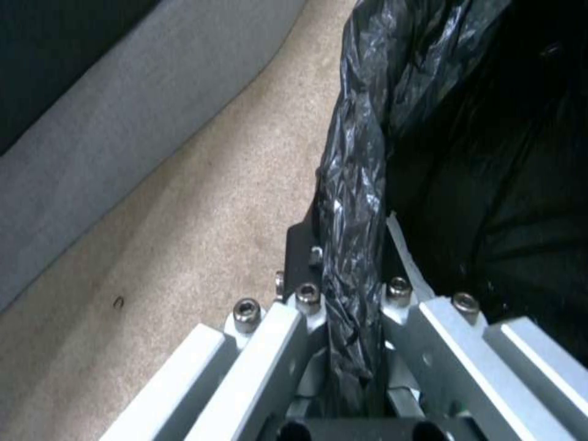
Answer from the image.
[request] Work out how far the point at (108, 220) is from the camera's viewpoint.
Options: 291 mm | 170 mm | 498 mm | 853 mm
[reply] 498 mm
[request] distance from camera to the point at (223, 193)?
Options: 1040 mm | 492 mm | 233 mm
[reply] 492 mm
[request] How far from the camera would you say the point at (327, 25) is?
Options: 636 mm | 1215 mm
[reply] 636 mm
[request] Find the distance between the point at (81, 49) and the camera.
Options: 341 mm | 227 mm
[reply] 341 mm
